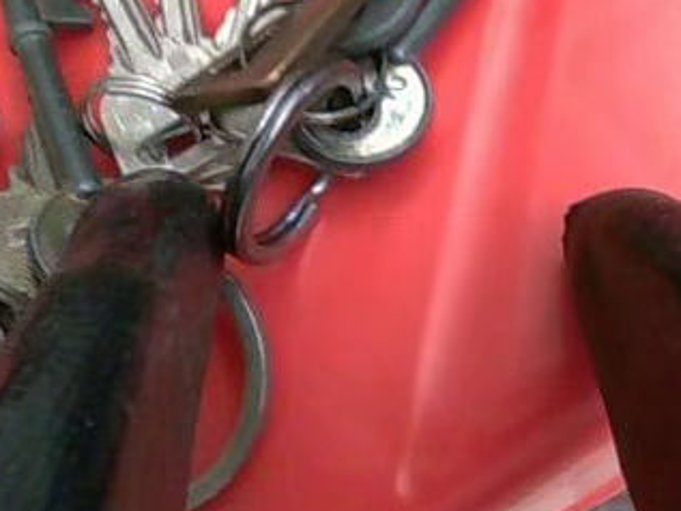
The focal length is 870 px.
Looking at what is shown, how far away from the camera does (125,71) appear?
12.3 centimetres

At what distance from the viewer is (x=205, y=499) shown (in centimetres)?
10.1

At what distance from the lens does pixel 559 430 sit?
10.3 cm

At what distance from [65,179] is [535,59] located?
0.066 m

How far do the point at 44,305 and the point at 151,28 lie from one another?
69mm

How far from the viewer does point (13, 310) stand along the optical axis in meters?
0.114

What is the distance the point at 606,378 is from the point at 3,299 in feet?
0.247

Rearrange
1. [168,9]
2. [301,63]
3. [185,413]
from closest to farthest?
1. [185,413]
2. [301,63]
3. [168,9]

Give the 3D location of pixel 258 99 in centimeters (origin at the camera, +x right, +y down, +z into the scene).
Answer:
(-1.0, -1.8, 10.0)

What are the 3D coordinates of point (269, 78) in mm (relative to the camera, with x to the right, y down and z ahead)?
(-8, -20, 98)

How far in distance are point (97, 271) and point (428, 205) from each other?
5.2 centimetres

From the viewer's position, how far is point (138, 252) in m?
0.075

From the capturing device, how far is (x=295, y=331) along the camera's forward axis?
0.108 metres

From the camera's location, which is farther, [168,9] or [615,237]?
[168,9]

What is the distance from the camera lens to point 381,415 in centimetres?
10.4

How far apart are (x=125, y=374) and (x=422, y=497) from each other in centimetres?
4.9

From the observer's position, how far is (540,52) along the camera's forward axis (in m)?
0.118

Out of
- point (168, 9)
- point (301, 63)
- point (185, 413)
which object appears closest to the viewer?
point (185, 413)

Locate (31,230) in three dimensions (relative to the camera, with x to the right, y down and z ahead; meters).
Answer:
(-0.041, -0.003, 0.116)

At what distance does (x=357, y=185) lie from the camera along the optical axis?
114 mm

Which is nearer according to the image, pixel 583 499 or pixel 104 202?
pixel 104 202

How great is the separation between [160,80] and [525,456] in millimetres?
69

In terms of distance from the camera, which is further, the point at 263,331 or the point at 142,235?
the point at 263,331
